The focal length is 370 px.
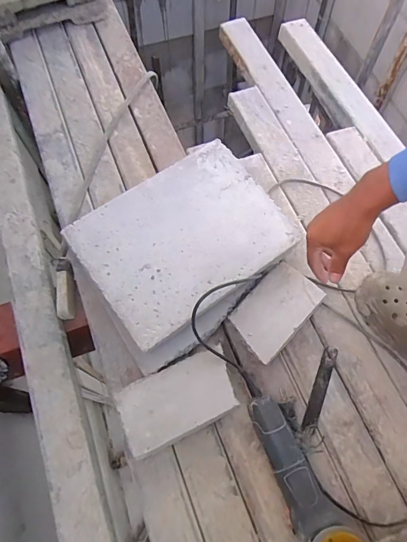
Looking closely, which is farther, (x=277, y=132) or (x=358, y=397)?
(x=277, y=132)

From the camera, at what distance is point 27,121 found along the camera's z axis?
0.931 metres

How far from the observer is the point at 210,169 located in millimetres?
725

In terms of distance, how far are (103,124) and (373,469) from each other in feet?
3.009

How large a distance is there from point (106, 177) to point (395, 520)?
0.841m

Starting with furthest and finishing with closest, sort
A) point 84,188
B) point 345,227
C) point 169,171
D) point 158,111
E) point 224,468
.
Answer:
point 158,111, point 84,188, point 169,171, point 224,468, point 345,227

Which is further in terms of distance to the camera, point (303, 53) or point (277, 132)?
point (303, 53)

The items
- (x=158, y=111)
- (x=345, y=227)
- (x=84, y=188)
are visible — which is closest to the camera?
(x=345, y=227)

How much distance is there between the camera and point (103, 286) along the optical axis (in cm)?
63.0

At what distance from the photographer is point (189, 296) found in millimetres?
633

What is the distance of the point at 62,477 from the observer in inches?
23.95

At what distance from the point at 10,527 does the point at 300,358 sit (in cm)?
72.9

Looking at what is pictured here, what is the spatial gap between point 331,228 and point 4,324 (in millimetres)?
669

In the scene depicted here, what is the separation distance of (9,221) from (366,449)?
2.695ft

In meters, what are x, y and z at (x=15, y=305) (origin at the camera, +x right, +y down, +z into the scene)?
(-0.366, 0.068, 0.729)

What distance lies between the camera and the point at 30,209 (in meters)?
0.820

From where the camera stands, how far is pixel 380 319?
670 millimetres

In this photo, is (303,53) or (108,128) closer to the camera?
(108,128)

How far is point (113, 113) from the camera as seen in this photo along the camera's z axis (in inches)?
36.62

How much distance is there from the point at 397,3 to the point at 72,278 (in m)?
1.540

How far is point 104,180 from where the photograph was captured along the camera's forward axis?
84.6 cm

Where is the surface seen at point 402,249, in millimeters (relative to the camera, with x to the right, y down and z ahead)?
(412, -45, 773)

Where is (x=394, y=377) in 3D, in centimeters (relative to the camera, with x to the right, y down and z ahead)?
(34.4, 19.2, 67.5)
